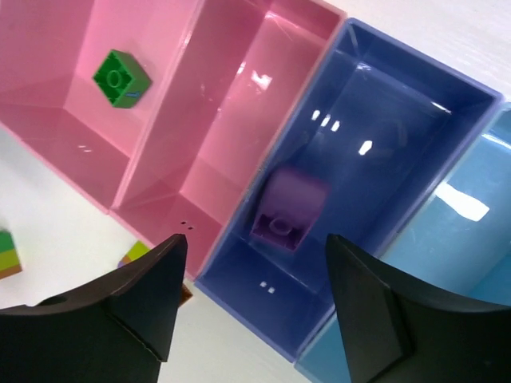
* **forward reach from the gripper tips to the lime-green studded plastic brick @ (121, 79):** 14.9 centimeters
* **the lime-green studded plastic brick @ (121, 79) offset left or right of the gripper:** 10.5 centimeters left
